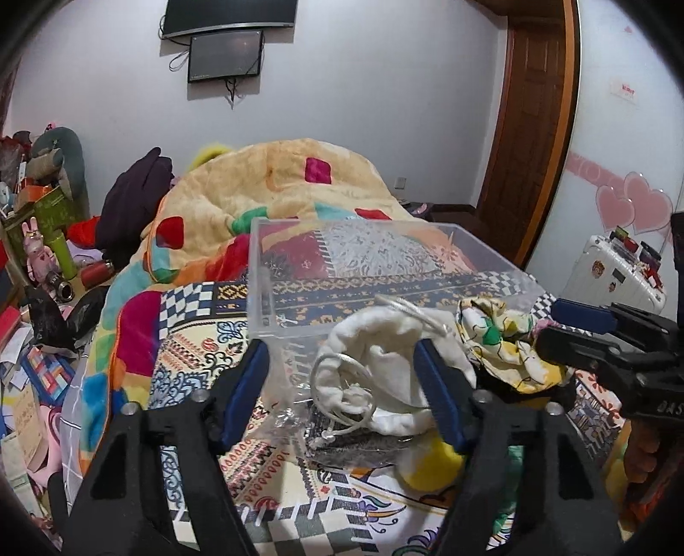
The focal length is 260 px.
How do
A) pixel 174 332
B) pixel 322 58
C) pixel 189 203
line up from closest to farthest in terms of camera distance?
pixel 174 332 → pixel 189 203 → pixel 322 58

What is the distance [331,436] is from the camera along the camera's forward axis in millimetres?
116

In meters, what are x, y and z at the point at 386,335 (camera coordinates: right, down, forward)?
(0.019, 0.026, 0.114)

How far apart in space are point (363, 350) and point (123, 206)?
0.81 meters

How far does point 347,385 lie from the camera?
0.12 meters

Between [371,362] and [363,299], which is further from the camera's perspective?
[363,299]

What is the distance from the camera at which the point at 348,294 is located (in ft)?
0.95

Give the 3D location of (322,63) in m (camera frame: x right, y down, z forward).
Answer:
(-0.113, -1.228, 1.150)

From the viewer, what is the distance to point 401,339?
11.5cm

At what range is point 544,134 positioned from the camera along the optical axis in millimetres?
1282

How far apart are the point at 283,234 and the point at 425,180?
1.95 meters

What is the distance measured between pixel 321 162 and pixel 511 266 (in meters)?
0.66

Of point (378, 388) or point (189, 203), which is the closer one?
point (378, 388)

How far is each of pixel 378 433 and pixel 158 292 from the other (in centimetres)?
44.1

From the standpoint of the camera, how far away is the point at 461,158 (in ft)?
6.25

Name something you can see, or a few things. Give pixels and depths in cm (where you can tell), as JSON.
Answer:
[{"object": "yellow plush", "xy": [432, 466], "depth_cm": 10.2}, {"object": "clear plastic box", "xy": [364, 274]}, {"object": "white drawstring pouch", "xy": [385, 364], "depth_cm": 11.6}, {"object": "yellow quilt", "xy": [274, 193], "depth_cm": 66.0}, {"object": "white suitcase", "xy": [616, 274]}, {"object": "floral cloth", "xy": [500, 342], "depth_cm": 11.8}]

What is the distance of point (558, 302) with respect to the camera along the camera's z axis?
0.484 feet

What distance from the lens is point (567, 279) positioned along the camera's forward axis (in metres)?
0.94
